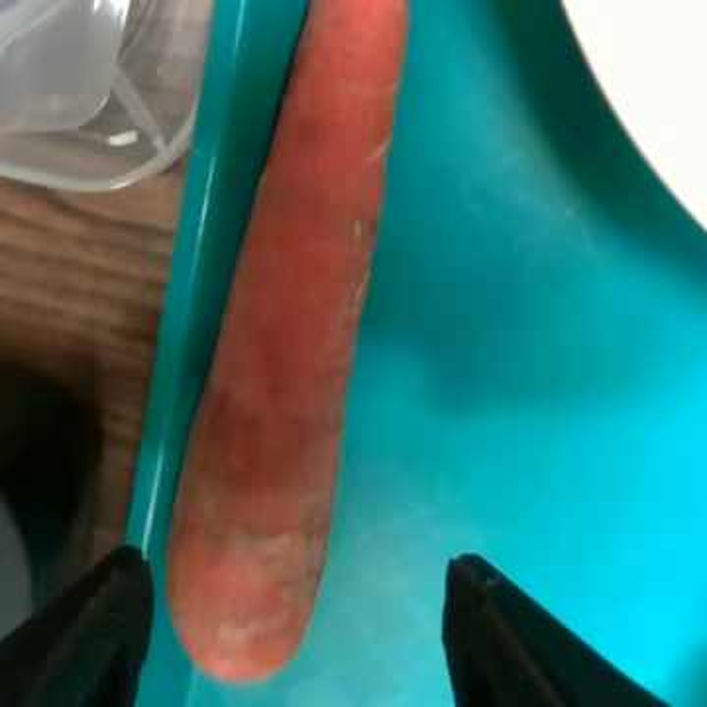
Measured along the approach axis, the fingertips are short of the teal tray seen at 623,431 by 3.1 cm.
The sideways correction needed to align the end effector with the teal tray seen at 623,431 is 6.2 cm right.
